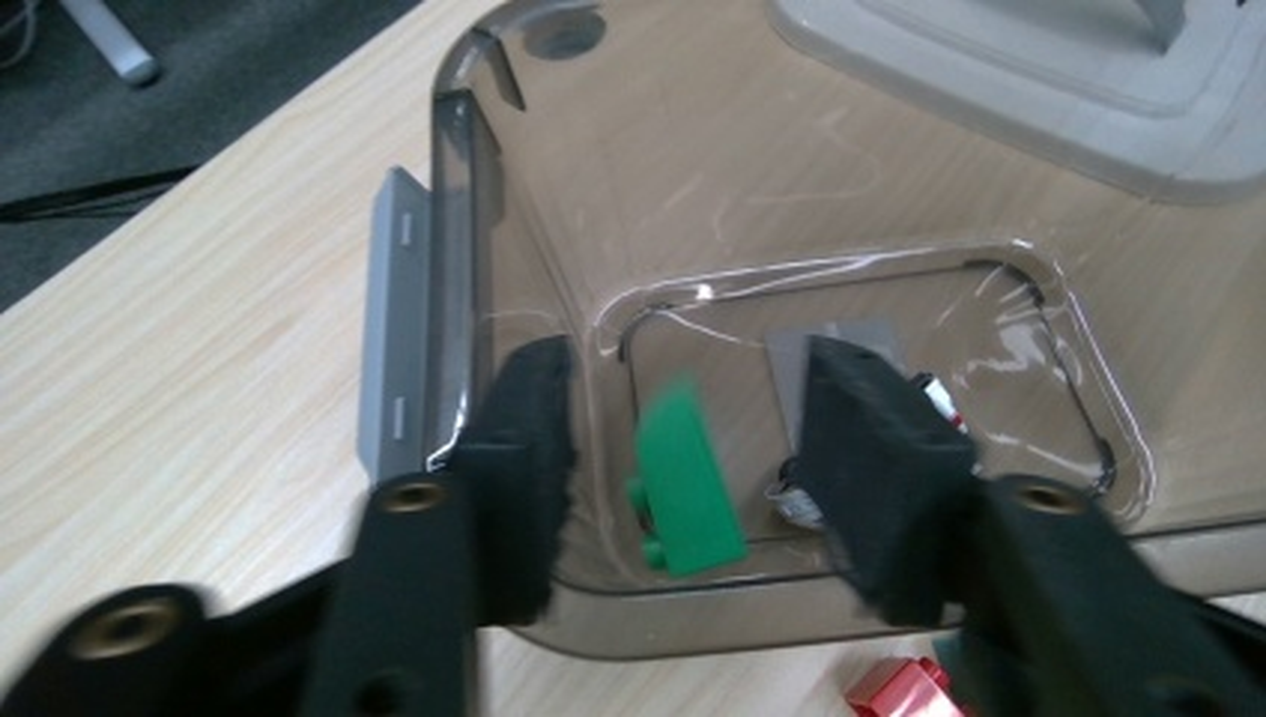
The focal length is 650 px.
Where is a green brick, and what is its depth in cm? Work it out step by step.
Location: (688, 488)
Endpoints: (649, 406), (703, 568)
Apparent span = √((703 − 649)² + (568 − 406)²) = 171 px
Physical span ≈ 6.4 cm
Distance = focal length × physical span ÷ apparent span = 650 × 6.4 ÷ 171 = 24.3 cm
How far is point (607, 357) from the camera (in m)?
0.27
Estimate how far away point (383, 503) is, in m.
0.07
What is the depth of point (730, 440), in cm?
24.8
